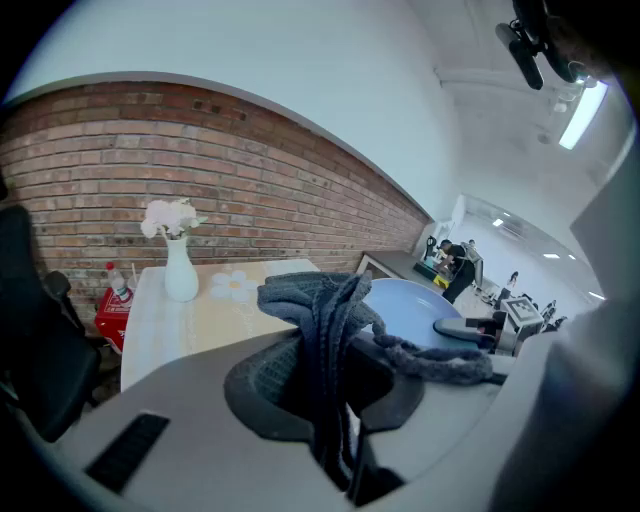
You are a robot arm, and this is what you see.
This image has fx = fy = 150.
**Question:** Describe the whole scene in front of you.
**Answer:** A dark grey-blue cloth is bunched up at my gripper, in front of a table with a light patterned covering, a white vase of pale flowers and a blue round plate-like object. A brick wall with a white upper part runs behind the table, and a black chair stands at the left. Further back on the right, a person in dark clothes leans over a counter in a bright room with ceiling lights.

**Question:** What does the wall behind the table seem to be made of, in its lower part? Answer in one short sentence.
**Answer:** The lower part of the wall seems to be made of reddish-brown bricks.

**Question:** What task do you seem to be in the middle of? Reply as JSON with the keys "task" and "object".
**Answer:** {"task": "handling a piece of fabric over a table", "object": "dark grey-blue cloth"}

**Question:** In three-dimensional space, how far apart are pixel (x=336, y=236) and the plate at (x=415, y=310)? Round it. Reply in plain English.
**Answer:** About 100 cm apart.

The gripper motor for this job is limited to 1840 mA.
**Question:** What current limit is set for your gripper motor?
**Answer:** The gripper motor is limited to 1840 mA.

